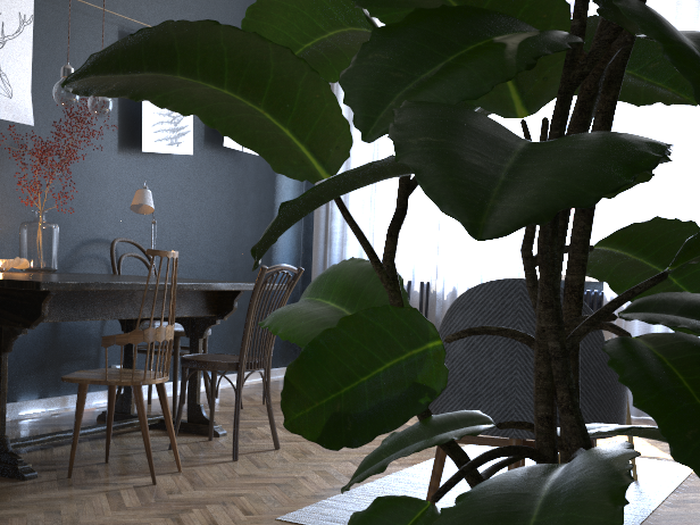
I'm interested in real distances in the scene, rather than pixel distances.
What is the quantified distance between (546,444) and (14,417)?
4.53m

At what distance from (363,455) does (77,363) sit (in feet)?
5.84

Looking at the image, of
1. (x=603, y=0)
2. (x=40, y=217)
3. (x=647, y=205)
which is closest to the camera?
(x=603, y=0)

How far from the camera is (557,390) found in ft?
2.21

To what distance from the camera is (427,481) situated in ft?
12.7

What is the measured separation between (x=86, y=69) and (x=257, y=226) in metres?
6.12

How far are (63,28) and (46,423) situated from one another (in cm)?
198

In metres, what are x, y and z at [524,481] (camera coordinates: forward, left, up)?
(0.55, -0.10, -0.12)

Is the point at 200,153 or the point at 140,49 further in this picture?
the point at 200,153

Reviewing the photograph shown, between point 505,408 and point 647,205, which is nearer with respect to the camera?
point 505,408

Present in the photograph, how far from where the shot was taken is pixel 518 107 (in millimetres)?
800

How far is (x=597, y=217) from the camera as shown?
658 centimetres

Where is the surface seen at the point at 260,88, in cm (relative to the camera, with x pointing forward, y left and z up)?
(77, 7, 13)

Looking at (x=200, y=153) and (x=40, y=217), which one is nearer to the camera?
(x=40, y=217)

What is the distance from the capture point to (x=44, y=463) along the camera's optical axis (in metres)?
3.88

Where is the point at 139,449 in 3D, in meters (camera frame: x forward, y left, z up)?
(4.25, 0.90, -0.80)

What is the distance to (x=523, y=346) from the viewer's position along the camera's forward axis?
2826 mm

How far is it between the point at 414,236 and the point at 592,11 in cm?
185

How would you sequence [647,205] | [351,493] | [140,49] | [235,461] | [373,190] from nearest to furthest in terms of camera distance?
[140,49], [351,493], [235,461], [647,205], [373,190]

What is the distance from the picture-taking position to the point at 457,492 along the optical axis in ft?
12.1

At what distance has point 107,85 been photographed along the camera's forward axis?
75 centimetres

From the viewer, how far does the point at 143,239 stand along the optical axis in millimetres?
5738

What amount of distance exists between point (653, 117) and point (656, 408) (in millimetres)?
5721
